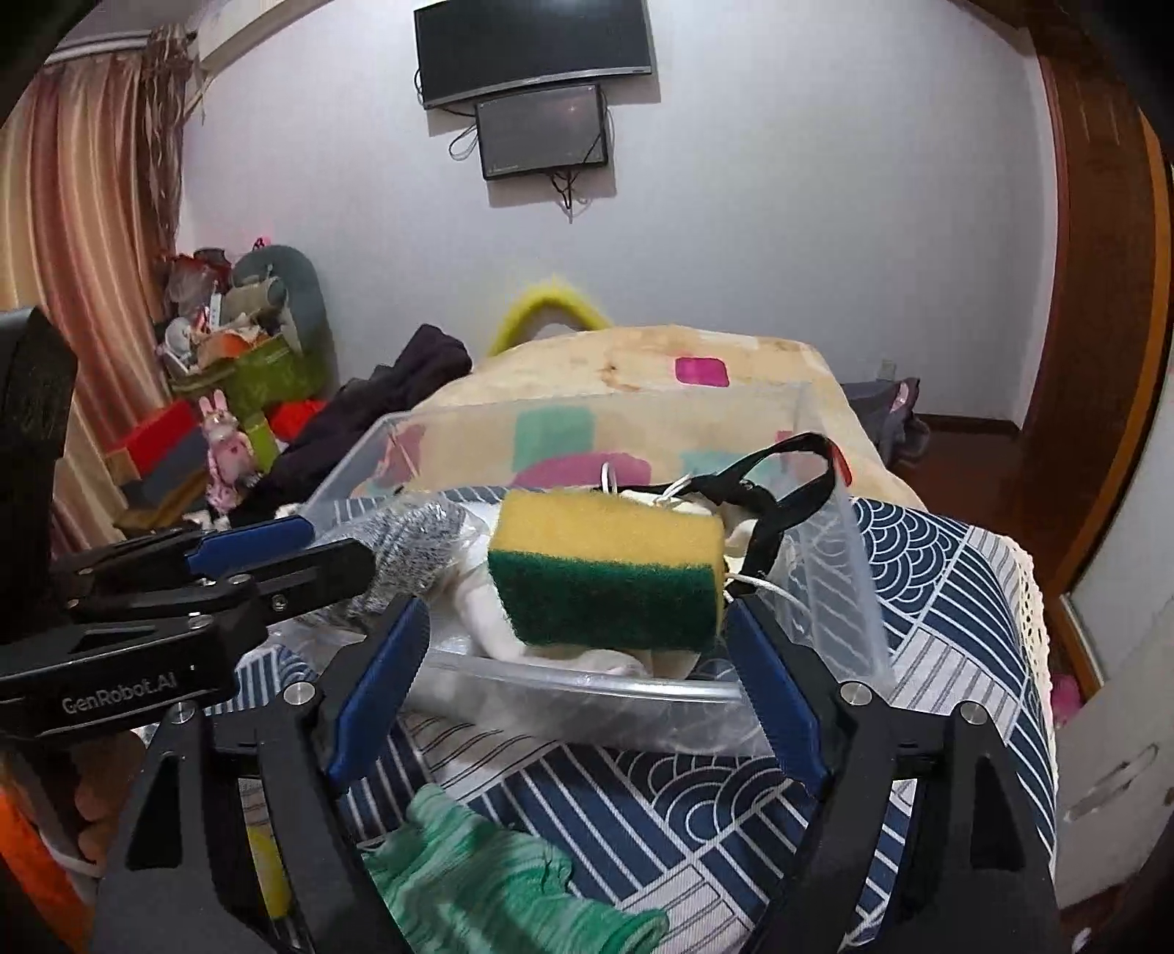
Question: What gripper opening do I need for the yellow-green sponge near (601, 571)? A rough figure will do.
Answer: approx. 5 cm

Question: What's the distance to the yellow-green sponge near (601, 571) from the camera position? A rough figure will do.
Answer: approx. 12 cm

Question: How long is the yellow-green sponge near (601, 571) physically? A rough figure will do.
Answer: approx. 7 cm

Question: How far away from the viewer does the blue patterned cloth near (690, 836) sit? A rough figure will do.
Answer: approx. 13 cm

